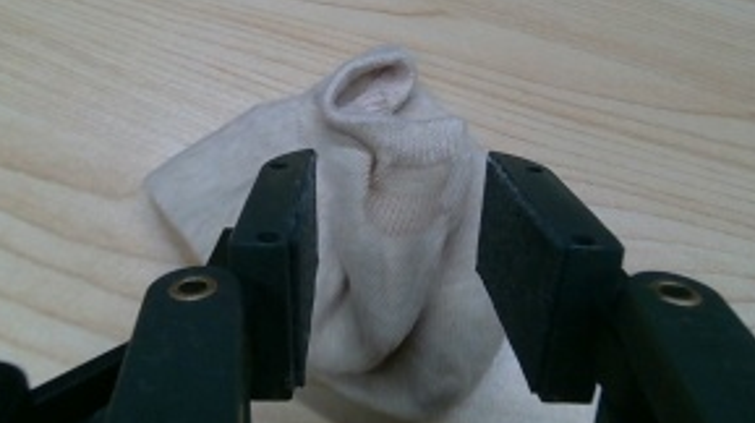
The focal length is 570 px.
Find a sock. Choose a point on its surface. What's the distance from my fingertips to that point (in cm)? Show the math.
Where the fingertips would meet: pixel (399, 213), depth ≈ 11.2 cm
Sock: pixel (406, 353), depth ≈ 12.3 cm
Forward = object depth - fingertip depth = 12.3 - 11.2 = 1.1 cm
Right of the fingertips ≈ 0.2 cm
Down from the fingertips ≈ 3.1 cm
Distance = sqrt(forward^2 + right^2 + down^2) = sqrt(1.1^2 + 0.2^2 + 3.1^2) = 3.3 cm
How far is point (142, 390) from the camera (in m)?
0.05
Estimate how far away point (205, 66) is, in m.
0.18
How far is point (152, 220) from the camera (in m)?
0.15
